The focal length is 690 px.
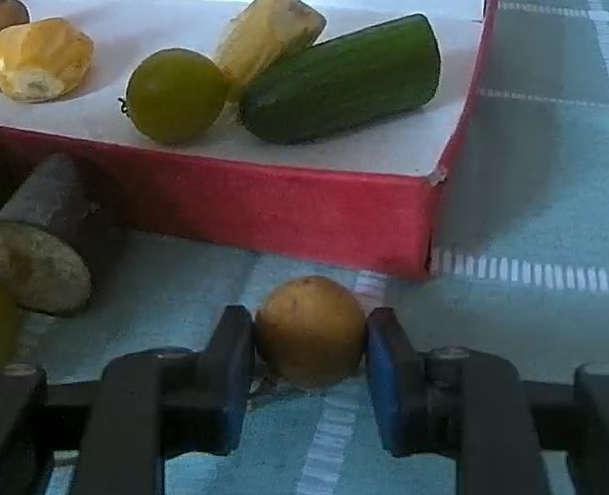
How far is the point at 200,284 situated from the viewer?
19.8cm

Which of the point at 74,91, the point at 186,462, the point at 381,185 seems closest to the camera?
the point at 186,462

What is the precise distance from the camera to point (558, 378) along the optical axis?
16.7cm

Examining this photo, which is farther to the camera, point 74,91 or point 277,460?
point 74,91

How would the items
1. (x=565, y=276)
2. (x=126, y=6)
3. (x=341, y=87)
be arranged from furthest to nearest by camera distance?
(x=126, y=6), (x=341, y=87), (x=565, y=276)

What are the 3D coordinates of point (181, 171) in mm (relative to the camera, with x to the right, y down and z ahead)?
(-34, -21, 191)

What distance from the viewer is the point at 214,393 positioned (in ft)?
0.322

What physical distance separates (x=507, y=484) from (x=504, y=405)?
0.060 feet

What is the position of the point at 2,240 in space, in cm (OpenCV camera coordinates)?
(-7.9, 0.0, 17.1)

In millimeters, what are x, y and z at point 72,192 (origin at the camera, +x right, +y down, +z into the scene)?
(-65, -14, 186)

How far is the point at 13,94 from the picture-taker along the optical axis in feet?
0.892

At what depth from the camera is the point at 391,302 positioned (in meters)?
0.191

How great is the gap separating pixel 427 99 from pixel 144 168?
113mm

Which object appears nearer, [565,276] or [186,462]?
[186,462]

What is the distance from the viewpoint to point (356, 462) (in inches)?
6.06

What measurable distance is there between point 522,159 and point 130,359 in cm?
18.4

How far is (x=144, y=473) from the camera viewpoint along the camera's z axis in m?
0.070

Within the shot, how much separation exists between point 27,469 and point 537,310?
14.7 centimetres

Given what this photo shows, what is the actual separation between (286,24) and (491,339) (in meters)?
0.132

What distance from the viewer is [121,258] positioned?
0.206 m

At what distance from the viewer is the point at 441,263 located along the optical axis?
0.664 ft

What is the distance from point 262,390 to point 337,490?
0.028m
